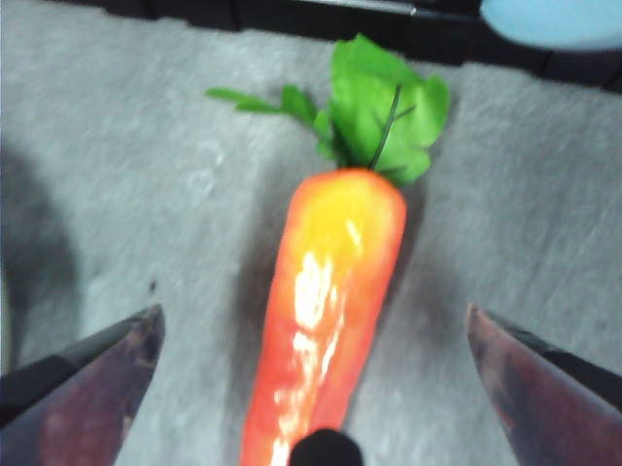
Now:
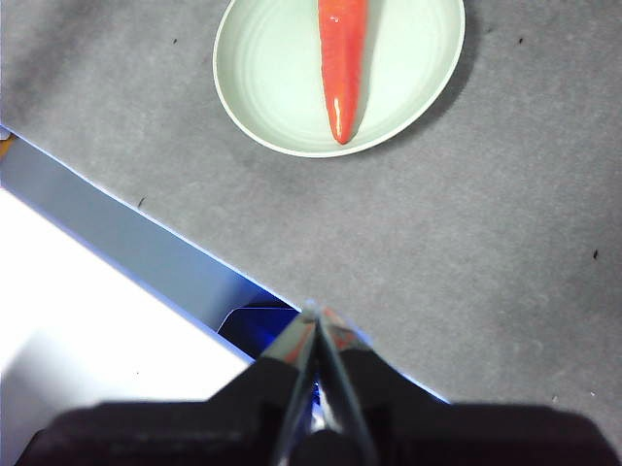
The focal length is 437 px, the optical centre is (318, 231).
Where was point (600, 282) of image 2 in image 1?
out of view
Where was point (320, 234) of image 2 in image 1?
out of view
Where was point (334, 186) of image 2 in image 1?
out of view
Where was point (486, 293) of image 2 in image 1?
out of view
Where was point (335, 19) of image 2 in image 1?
out of view
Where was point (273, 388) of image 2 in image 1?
on the gripper
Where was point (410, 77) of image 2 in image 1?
out of view
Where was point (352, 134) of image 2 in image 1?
out of view
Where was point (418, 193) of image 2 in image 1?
out of view
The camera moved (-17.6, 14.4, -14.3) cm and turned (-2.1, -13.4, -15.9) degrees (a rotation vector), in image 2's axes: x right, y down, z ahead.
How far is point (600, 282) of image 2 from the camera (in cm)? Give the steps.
In image 1: out of view, so can't triangulate
Depth ~ 27.5 cm
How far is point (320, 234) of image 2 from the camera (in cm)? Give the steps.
In image 1: out of view, so can't triangulate
Depth ~ 33.2 cm
